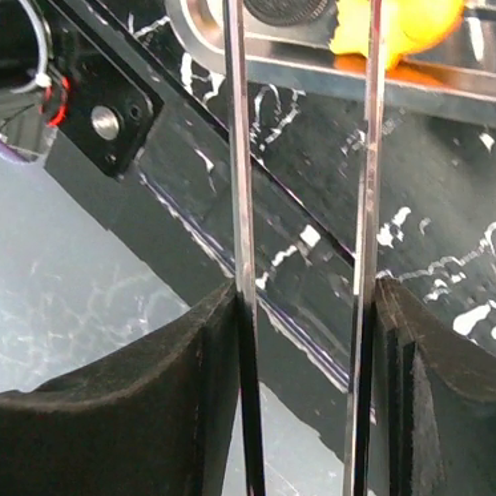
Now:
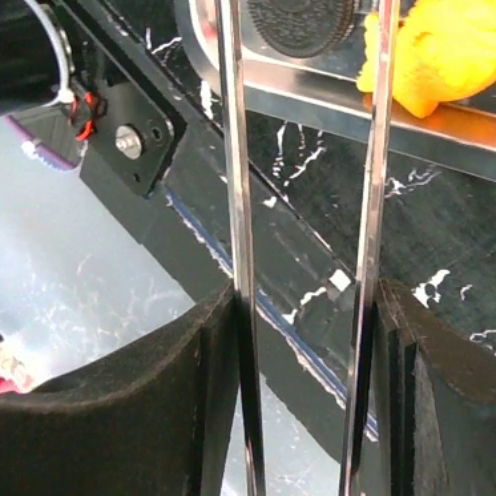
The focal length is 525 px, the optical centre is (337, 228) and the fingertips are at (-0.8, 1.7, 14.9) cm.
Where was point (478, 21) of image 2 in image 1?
out of view
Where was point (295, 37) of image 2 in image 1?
[279, 8]
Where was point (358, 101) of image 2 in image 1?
[330, 63]
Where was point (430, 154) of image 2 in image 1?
[395, 102]
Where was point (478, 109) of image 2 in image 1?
[432, 61]
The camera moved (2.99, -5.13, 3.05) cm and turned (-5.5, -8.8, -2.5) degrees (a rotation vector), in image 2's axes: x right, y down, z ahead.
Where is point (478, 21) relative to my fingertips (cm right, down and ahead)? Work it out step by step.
Match in image 1: out of view, so can't triangulate
Depth by eye: about 16.0 cm
Right of the camera = (x - centre x) * depth / focal length = (478 - 337) * 16.0 / 525 = 4.3 cm
Down from the camera = (y - centre y) * depth / focal length = (21 - 228) * 16.0 / 525 = -6.3 cm
From the fingertips = (right, down, depth) - fingertips = (4.3, -6.3, 16.0) - (-0.8, 1.7, 14.9) = (5.1, -8.0, 1.1) cm
Would the fingertips close on that exact spot? no
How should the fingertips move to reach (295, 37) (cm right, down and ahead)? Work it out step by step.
Match in image 1: (279, 8)
Lens distortion: small
Corrected for the turn = (279, 8) rotated by (5.5, 8.8, 2.5) degrees = (370, -54)
Disparity in y = -54 - 37 = -91 px
Pixels from centre = -54 - 228 = -282 px
Depth = (focal length * move down - pixels from centre * move ahead) / disparity = (525 * (-5.13) - (-282) * 3.05) / (-91) = (-2693.25 - (-860.1)) / (-91) = -1833.15 / (-91) = 20.1 cm
Right of the camera = (x - centre x) * depth / focal length = (295 - 337) * 20.1 / 525 = -1.6 cm
Down from the camera = (y - centre y) * depth / focal length = (37 - 228) * 20.1 / 525 = -7.3 cm
From the fingertips = (right, down, depth) - fingertips = (-1.6, -7.3, 20.1) - (-0.8, 1.7, 14.9) = (-0.8, -9.0, 5.2) cm
Would the fingertips close on that exact spot? no
